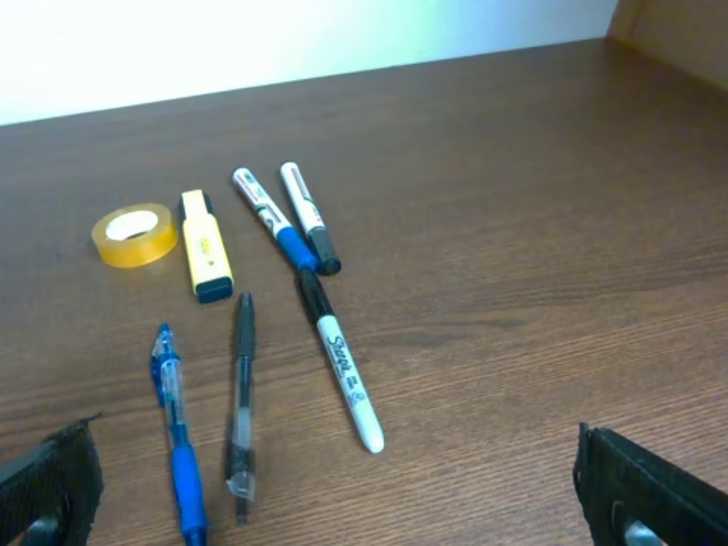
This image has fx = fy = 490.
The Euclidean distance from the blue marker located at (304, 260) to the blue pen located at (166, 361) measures 11 centimetres.
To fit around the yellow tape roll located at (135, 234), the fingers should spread 5 centimetres.
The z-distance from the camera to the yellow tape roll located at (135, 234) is 36 centimetres.
